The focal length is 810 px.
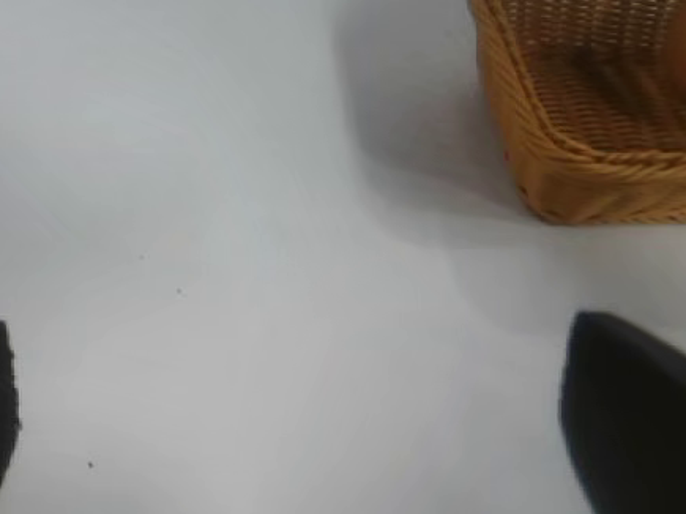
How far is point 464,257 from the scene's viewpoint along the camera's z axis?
1.498 feet

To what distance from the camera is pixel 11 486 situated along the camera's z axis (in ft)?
1.14

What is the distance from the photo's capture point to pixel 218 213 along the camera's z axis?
455 millimetres

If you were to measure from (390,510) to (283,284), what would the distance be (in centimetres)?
12.7

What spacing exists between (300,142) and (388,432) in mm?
192

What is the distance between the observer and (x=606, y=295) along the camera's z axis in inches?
17.79

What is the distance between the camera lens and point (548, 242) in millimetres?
470

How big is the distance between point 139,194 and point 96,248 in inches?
1.71

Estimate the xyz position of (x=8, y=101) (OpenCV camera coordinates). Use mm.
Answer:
(-204, -95, 484)

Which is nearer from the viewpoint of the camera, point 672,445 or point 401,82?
point 672,445

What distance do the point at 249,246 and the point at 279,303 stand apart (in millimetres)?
40

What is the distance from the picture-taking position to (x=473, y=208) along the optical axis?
479 millimetres

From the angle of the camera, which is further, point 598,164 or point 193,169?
point 193,169

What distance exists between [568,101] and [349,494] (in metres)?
0.29

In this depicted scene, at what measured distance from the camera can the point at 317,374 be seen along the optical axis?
15.76 inches

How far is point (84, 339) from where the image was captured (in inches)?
15.55

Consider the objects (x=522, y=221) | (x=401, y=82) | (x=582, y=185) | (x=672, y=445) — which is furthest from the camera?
(x=401, y=82)

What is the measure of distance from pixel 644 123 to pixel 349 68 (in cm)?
19.0

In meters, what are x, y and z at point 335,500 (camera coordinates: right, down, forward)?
(-0.004, 0.105, 0.363)

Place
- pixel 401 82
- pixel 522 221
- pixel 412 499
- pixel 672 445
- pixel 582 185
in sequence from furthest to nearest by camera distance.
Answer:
pixel 401 82, pixel 522 221, pixel 582 185, pixel 412 499, pixel 672 445

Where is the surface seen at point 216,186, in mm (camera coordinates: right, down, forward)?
(-73, -40, 466)

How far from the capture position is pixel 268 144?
0.49 metres

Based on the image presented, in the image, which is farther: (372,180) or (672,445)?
(372,180)
